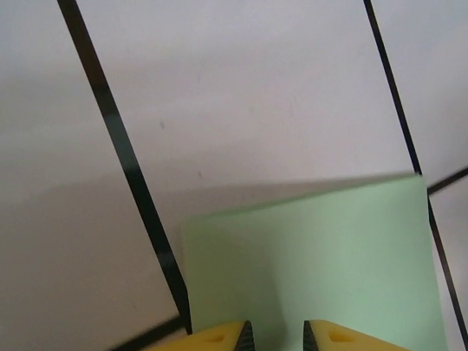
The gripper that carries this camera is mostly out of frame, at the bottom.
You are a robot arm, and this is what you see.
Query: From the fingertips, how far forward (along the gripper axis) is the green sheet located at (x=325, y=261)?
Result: 2.2 centimeters
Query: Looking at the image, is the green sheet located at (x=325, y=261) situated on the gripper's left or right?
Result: right
